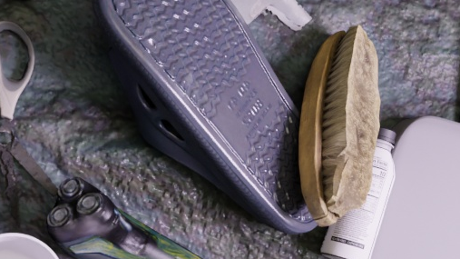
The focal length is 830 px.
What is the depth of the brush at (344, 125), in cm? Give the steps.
Opposite edges: (336, 33), (336, 222)
True size parallel to the image plane ≈ 15.4 cm
Size in pixels = 222 − 33 = 189 px
Depth = focal length × true size ÷ size in pixels = 830 × 15.4 ÷ 189 = 67.6 cm
